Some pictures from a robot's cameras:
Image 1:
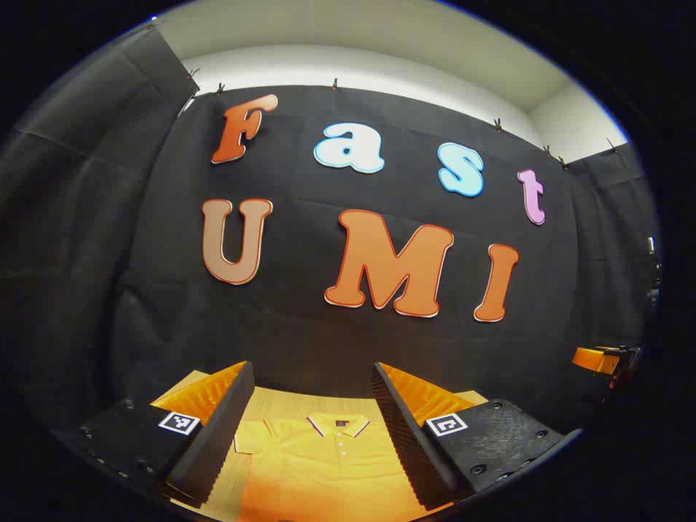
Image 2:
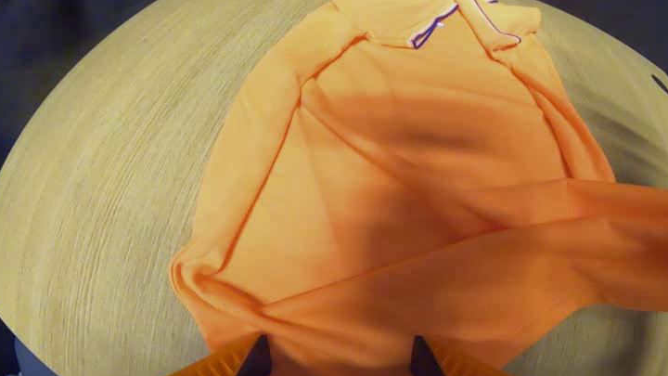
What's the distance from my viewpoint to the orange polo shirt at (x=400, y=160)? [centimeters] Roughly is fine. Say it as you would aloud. Seventeen centimetres.
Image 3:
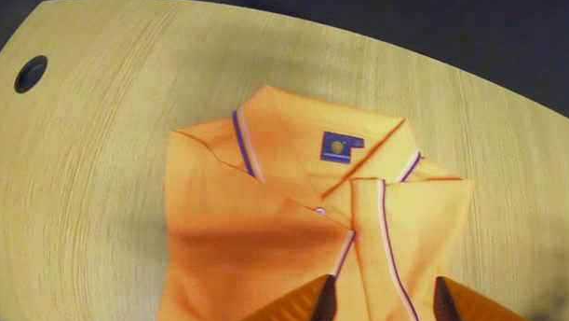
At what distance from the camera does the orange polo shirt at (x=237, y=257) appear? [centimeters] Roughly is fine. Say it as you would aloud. Twenty-three centimetres.
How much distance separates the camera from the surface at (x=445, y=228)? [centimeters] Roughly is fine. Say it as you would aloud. Twenty-five centimetres.
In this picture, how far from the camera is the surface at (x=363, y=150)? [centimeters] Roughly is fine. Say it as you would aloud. Twenty-eight centimetres.
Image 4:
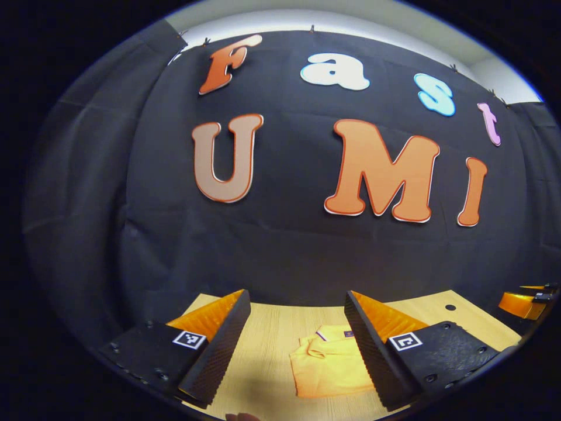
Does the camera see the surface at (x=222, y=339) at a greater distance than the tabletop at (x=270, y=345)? Nope.
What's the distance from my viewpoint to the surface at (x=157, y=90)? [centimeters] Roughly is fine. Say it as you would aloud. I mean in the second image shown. Twenty-three centimetres.
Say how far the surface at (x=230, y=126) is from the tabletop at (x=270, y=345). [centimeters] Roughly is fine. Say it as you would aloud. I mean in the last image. Seventy-four centimetres.
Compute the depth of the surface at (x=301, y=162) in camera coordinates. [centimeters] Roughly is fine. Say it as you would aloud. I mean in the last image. Fifty-one centimetres.
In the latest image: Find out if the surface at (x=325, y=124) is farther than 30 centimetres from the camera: Yep.
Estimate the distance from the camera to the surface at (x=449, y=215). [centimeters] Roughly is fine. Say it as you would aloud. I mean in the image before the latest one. Twenty-five centimetres.
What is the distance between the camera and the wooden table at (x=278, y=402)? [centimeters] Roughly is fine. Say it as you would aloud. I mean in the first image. Fifty-five centimetres.
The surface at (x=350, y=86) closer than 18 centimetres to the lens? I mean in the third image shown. Nope.
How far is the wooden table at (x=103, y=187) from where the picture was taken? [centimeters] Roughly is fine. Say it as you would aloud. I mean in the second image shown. Eighteen centimetres.
